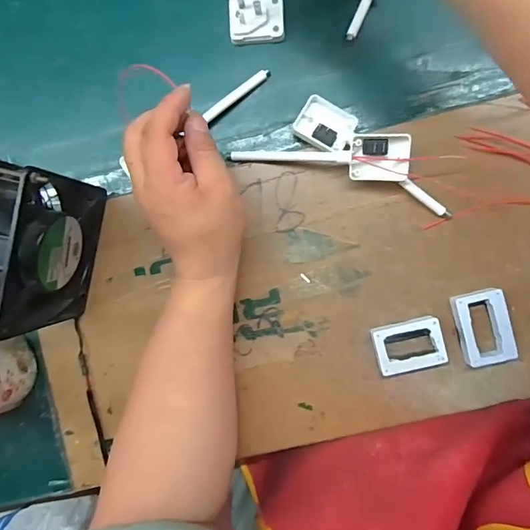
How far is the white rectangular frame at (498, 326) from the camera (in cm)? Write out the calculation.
Edges: (475, 291), (493, 365)
True size: about 6.5 cm
Size in pixels = sqrt((493 - 475)^2 + (365 - 291)^2) = 76 px
Focal length: about 430 px
Distance = focal length * true size / size in pixels = 430 * 6.5 / 76 = 36.8 cm
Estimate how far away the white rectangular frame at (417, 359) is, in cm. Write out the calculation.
Edges: (375, 355), (443, 339)
True size: about 6.1 cm
Size in pixels = sqrt((443 - 375)^2 + (355 - 339)^2) = 70 px
Distance = focal length * true size / size in pixels = 430 * 6.1 / 70 = 37.5 cm
